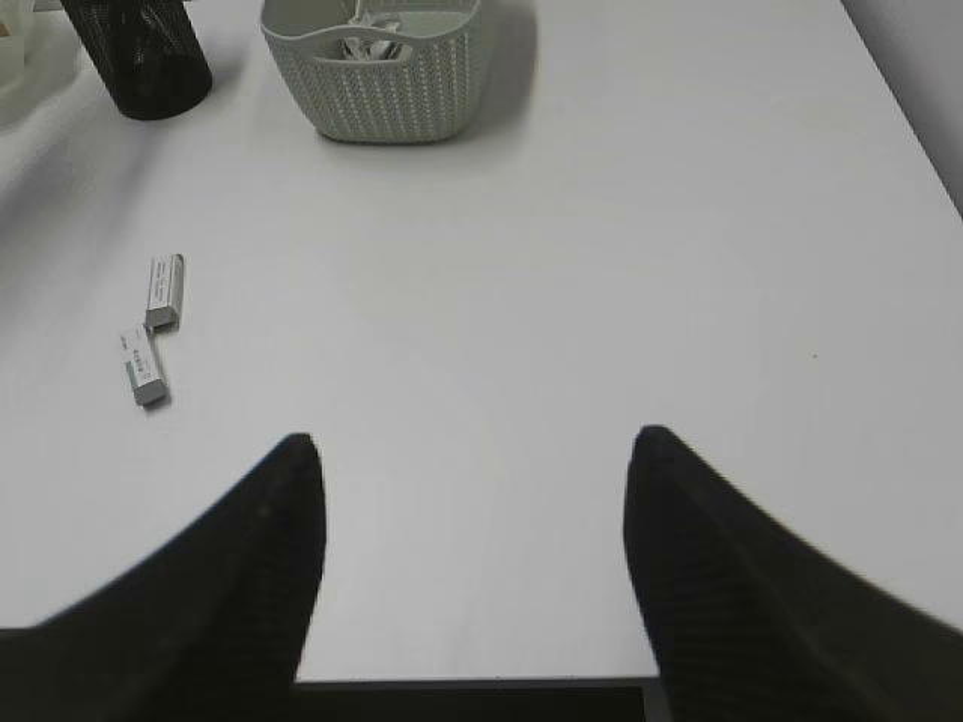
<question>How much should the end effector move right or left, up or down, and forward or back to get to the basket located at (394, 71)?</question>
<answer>left: 0.045 metres; up: 0.030 metres; forward: 0.399 metres</answer>
